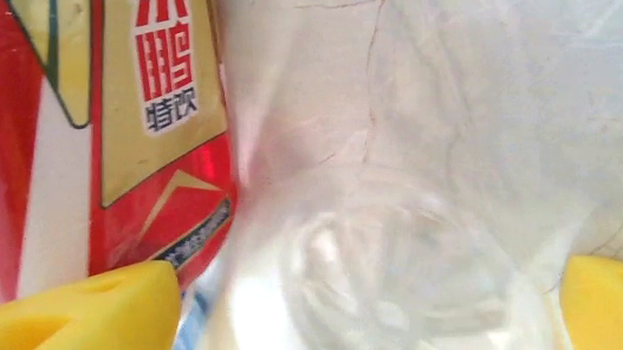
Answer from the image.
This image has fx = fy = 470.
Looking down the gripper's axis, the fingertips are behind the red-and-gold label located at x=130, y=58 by 12 mm.
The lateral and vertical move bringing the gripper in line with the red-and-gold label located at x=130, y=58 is 44 mm left and 43 mm up.
